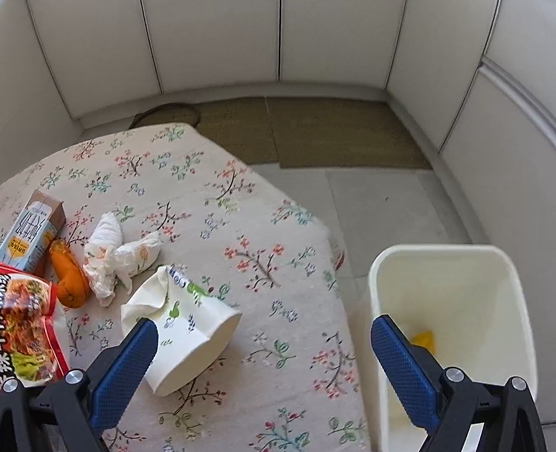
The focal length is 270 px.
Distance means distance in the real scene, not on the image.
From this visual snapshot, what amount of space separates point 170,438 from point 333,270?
20.8 cm

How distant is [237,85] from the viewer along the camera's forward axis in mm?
822

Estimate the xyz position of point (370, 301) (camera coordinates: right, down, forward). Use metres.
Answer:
(0.081, 0.064, 0.213)

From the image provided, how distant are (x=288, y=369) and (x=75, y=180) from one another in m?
0.347

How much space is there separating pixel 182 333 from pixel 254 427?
0.092 meters

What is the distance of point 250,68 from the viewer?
0.756m

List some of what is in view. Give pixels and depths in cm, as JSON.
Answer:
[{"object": "white trash bin", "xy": [455, 341], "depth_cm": 32.5}, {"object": "orange wrapper", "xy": [70, 277], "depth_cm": 18.4}, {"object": "crushed white paper cup", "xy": [184, 332], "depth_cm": 15.2}, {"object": "mat", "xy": [313, 134], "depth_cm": 76.5}, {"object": "floral tablecloth", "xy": [270, 298], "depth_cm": 21.5}]

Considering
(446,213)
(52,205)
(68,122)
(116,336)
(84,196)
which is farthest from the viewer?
(68,122)

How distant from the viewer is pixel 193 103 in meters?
0.853

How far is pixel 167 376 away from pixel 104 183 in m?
0.255

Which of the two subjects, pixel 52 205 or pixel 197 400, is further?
pixel 52 205

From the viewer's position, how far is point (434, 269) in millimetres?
268

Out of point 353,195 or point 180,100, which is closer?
point 353,195

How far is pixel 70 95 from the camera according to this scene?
0.657 m

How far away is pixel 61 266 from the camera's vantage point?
0.196 m

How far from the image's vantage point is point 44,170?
0.293 m

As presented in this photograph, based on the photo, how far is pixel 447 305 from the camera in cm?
34.0

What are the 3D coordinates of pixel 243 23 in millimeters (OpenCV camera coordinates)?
(-92, -610, 618)
